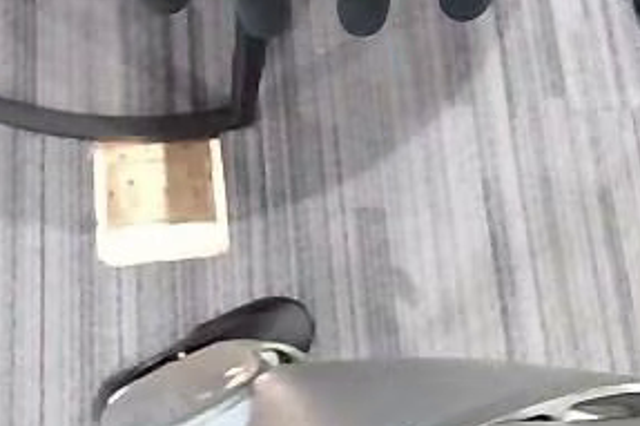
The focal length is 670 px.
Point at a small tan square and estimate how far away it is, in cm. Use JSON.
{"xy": [163, 197], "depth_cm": 58.6}
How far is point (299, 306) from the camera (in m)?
0.573
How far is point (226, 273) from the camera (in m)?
0.583
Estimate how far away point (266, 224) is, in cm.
59.5
